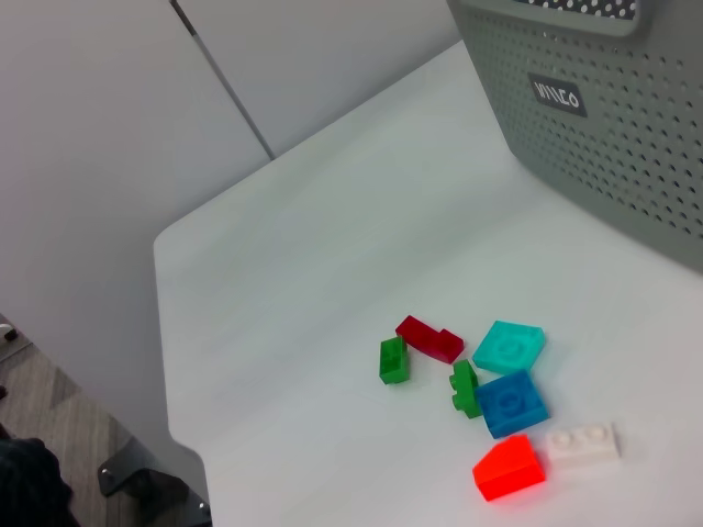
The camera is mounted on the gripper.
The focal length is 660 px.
object width the small green block at pixel <393, 372> - 1.8 cm
the red block at pixel <509, 469> width (real) - 3.2 cm
depth to the small green block at pixel <393, 372> - 42.1 cm
direct distance the small green block at pixel <393, 372>–the red block at pixel <509, 469> - 11.3 cm
